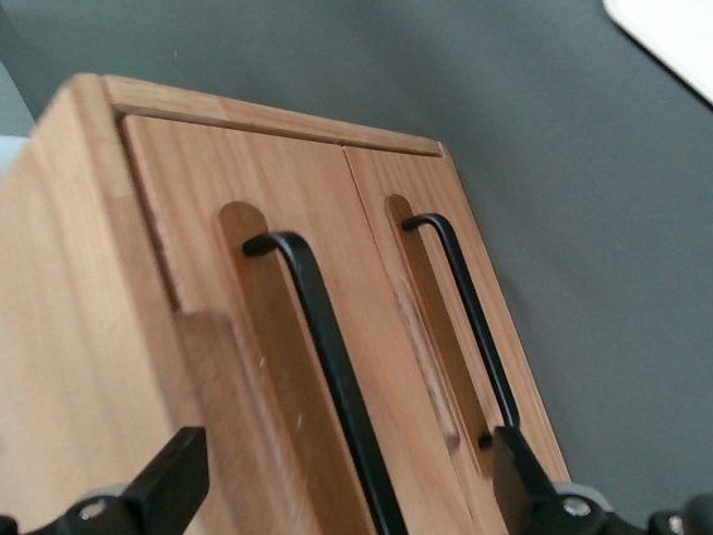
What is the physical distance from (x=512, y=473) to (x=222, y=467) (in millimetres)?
106

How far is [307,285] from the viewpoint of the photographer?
0.197m

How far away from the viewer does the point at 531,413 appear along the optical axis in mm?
408

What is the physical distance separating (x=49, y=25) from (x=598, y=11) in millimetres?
876

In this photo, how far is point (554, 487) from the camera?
0.104 meters

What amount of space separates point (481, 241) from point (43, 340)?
0.341 metres

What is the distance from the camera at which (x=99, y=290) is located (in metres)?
0.183

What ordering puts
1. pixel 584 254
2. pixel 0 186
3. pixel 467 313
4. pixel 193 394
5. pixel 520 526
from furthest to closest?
1. pixel 584 254
2. pixel 467 313
3. pixel 0 186
4. pixel 193 394
5. pixel 520 526

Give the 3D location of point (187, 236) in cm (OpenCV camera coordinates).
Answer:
(-6.8, -1.2, 19.7)

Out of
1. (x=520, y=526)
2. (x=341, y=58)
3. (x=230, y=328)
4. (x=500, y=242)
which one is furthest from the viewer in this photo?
(x=341, y=58)

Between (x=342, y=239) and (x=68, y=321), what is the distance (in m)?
0.136

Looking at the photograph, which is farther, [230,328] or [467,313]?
[467,313]

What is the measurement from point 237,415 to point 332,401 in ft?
0.139

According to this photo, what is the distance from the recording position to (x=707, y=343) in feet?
1.144

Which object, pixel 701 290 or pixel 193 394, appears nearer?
pixel 193 394

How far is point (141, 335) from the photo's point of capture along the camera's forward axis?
0.556 feet

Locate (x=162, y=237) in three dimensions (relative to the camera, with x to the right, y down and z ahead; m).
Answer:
(-0.074, -0.011, 0.189)

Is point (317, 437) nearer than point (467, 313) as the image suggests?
Yes

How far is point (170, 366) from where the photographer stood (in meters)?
0.174

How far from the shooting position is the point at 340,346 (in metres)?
0.198

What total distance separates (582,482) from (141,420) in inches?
15.47

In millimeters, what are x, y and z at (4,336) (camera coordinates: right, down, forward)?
(-164, 32, 231)

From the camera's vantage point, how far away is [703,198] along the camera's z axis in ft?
1.110
